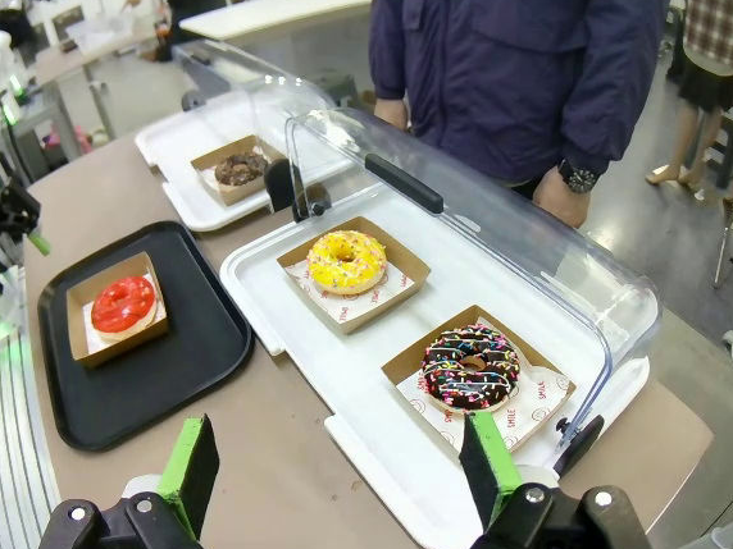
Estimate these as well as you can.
Input: distance the chocolate donut at (240, 165) and the red donut at (123, 303)
Tell me briefly.
Output: Roughly 30.0 centimeters in a straight line.
Input: Can you estimate how far the black tray at (200, 346) is from the surface at (231, 73)? Tell me briefly.
Output: Approximately 39.1 centimeters.
Input: Estimate depth: the chocolate donut at (240, 165). Tell me briefly.
Output: Its depth is about 70.5 centimeters.
Input: Which is further into the scene, the surface at (171, 373) or the surface at (1, 357)? Tell me briefly.
Output: That's the surface at (1, 357).
Input: i need the depth for the black tray at (200, 346)
Tell me briefly.
Output: The black tray at (200, 346) sits about 49.9 centimeters away.
Input: The surface at (456, 531) closer than the red donut at (123, 303)?
Output: yes
